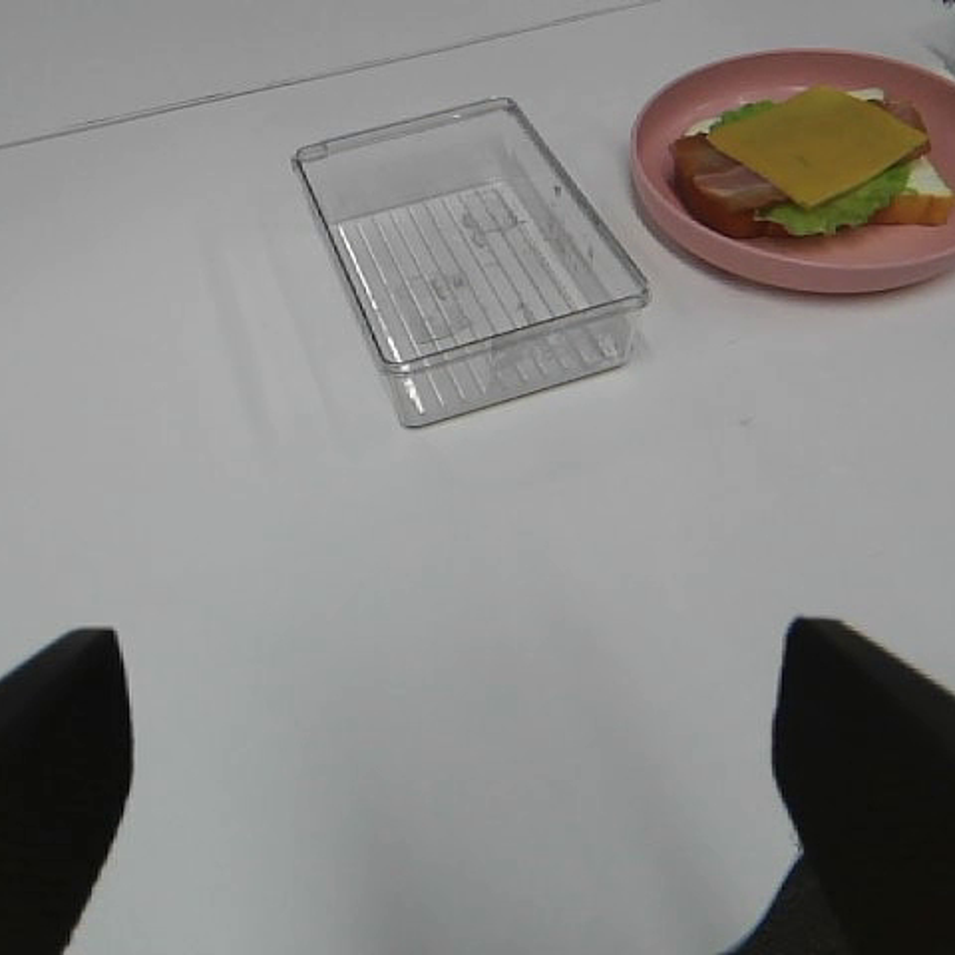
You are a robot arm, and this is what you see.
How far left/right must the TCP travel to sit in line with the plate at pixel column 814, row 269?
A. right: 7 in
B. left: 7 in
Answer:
A
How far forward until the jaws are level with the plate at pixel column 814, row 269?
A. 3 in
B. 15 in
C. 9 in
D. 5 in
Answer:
B
